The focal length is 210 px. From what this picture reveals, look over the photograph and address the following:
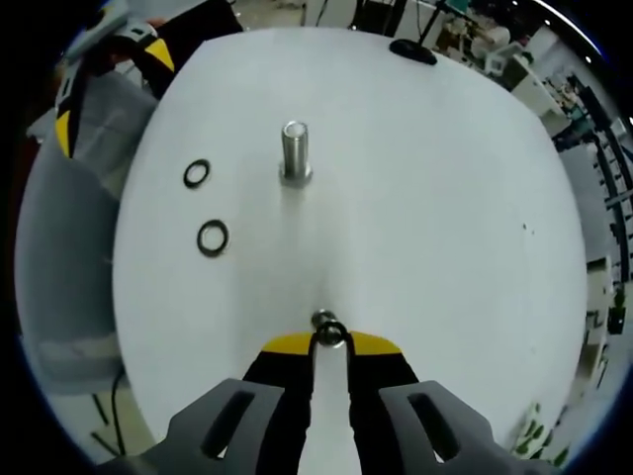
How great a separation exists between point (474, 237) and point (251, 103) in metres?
0.316

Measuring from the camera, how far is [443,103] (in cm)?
25.1

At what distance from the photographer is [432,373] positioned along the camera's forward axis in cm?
16.8

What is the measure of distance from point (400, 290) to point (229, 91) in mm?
321

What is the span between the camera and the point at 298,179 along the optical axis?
18.7 centimetres

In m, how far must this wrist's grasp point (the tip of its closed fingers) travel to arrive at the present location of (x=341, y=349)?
0.053

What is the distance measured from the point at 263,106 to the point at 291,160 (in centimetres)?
12.0

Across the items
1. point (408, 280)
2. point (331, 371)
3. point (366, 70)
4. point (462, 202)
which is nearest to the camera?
point (331, 371)

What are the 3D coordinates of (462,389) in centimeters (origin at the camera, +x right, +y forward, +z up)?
(16.8, 16.5, -17.9)

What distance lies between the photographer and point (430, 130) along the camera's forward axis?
0.230 meters

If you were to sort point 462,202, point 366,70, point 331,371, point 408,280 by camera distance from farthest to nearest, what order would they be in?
point 366,70
point 462,202
point 408,280
point 331,371

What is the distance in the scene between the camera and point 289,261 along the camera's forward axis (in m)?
0.177

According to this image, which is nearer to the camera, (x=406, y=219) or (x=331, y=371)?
(x=331, y=371)

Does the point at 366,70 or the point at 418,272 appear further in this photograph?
the point at 366,70

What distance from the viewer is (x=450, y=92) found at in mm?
265

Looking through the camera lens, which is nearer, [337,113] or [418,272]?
[418,272]

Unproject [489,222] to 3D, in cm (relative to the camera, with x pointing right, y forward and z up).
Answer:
(21.5, 21.1, 2.5)

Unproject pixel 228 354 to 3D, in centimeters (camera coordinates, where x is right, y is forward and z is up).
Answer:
(-8.5, 15.4, -10.1)

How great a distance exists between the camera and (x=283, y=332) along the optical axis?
164 millimetres

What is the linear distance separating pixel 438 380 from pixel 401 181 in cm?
22.2

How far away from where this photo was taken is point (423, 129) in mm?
228

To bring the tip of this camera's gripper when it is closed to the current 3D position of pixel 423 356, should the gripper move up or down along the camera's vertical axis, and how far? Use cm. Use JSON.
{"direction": "down", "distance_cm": 5.4}

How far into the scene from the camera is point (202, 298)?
16.2 cm

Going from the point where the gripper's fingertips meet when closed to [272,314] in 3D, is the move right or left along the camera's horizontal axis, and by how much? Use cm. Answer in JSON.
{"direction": "left", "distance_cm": 4.8}

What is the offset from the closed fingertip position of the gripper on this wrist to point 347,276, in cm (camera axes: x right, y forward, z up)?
(1.6, 5.4, 3.2)

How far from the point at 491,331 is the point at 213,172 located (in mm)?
371

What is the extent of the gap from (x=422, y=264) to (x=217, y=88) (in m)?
0.349
